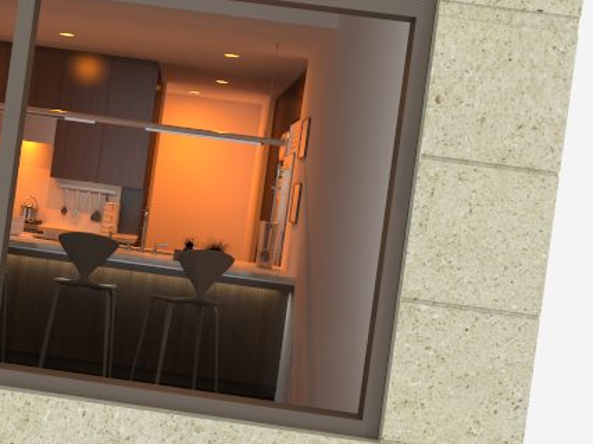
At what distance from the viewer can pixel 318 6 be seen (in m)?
4.73

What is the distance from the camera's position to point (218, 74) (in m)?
12.1

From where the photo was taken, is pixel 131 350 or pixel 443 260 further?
pixel 131 350

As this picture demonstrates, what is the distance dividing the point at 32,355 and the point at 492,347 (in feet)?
16.3

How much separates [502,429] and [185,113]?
11.0m

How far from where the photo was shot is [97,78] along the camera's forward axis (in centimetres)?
1141

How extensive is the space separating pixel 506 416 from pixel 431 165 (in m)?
0.97

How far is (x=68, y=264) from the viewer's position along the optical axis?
8.79 meters

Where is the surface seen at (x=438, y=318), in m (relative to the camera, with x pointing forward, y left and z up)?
(4.68, -0.52, -0.36)

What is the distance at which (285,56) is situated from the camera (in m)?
9.91

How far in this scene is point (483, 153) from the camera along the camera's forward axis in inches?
184

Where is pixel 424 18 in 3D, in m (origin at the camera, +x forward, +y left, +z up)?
(4.72, -0.48, 0.77)

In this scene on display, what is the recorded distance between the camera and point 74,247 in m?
8.32

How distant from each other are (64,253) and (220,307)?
3.95 ft

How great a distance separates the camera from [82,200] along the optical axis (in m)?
11.7

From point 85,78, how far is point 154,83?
656 millimetres

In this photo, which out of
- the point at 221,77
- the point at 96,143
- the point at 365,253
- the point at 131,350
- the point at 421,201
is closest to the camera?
the point at 421,201

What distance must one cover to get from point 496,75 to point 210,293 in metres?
4.55

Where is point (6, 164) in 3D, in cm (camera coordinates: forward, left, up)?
(463, 111, 22)

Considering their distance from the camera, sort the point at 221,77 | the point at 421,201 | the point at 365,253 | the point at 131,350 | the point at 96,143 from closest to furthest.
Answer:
1. the point at 421,201
2. the point at 365,253
3. the point at 131,350
4. the point at 96,143
5. the point at 221,77

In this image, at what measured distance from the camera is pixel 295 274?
8.70 m

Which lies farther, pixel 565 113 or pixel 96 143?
pixel 96 143
